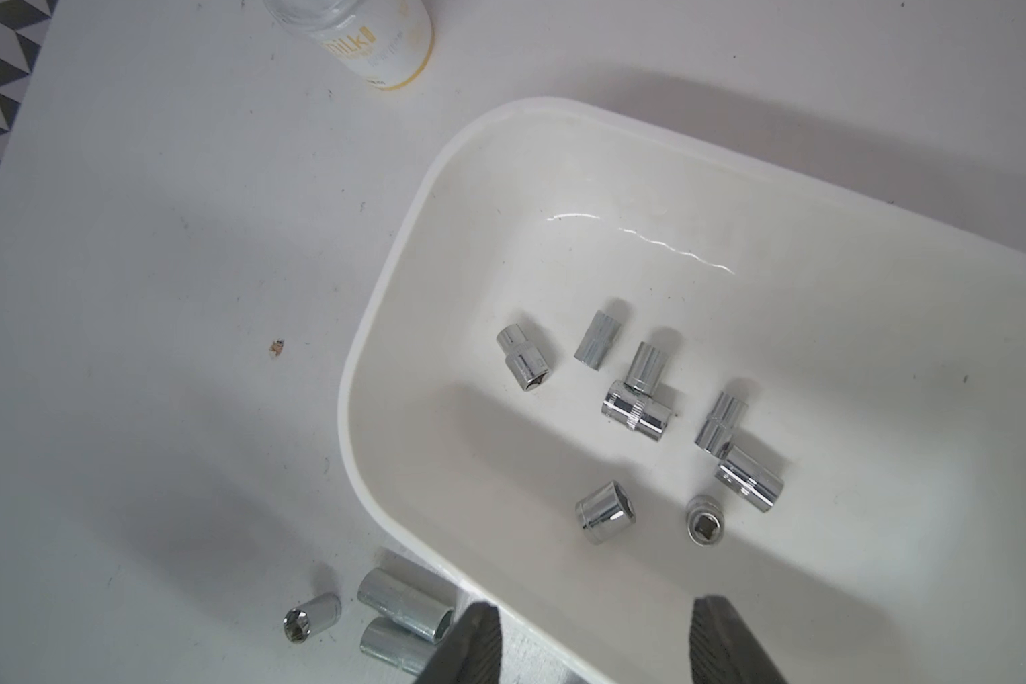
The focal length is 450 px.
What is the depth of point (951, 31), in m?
0.193
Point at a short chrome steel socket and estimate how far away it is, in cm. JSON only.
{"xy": [527, 363], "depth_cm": 21.5}
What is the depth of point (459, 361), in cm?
23.3
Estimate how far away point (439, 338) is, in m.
0.218
